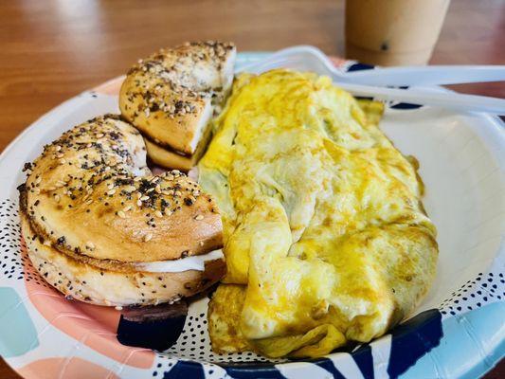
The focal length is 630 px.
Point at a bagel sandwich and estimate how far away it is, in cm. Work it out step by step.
Pixel: (117, 221)
Edge pixels: (28, 164), (214, 281)
Size in the image = √((214 − 28)² + (281 − 164)²) = 220 px
True size ≈ 9.9 cm
Distance = focal length × true size / size in the image = 630 × 9.9 / 220 = 28.4 cm
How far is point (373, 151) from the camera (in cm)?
34.1
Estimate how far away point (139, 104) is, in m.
0.358
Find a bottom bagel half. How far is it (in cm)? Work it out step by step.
Pixel: (111, 279)
Edge pixels: (31, 261), (213, 283)
Size in the image = √((213 − 31)² + (283 − 261)²) = 183 px
True size ≈ 8.2 cm
Distance = focal length × true size / size in the image = 630 × 8.2 / 183 = 28.2 cm
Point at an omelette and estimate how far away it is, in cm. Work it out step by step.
Pixel: (312, 220)
Edge pixels: (292, 72), (329, 351)
Size in the image = √((329 − 292)² + (351 − 72)²) = 281 px
True size ≈ 13.4 cm
Distance = focal length × true size / size in the image = 630 × 13.4 / 281 = 30.0 cm
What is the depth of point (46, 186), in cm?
29.5
